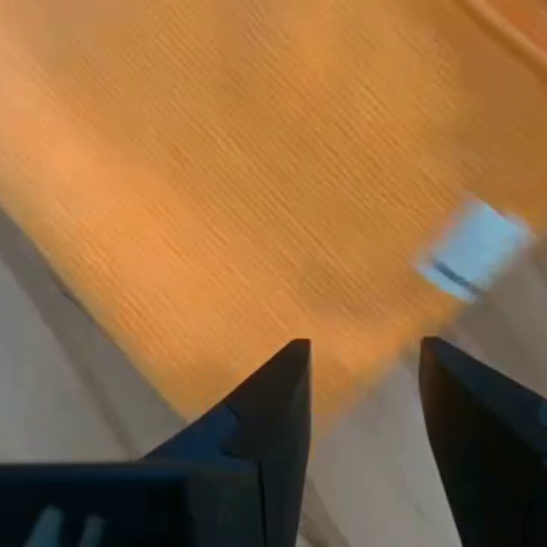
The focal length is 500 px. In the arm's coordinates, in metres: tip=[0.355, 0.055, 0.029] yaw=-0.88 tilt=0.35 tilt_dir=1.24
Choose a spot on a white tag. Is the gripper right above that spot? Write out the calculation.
White tag: pixel (474, 251)
Where the gripper would land: (381, 330)
Error right in the image ≈ 0.026 m
Error up in the image ≈ 0.022 m
Image right, in the arm's axes = (cos(yaw), sin(yaw)) = (cos(-0.88), sin(-0.88)) = (0.637, -0.771)
Image up, in the arm's axes = (-sin(yaw), cos(yaw)) = (0.771, 0.637)
Move = error right × image right + error up × image up = 0.026 × (0.637, -0.771) + 0.022 × (0.771, 0.637) = (0.034, -0.006) m
Goal = tip + move = (0.355, 0.055) + (0.034, -0.006) = (0.389, 0.049) m
Distance to move = √(0.034² + (-0.006)²) = 0.035 m
Lined up (within 0.02 m)? 0.035 ≥ 0.02, so no
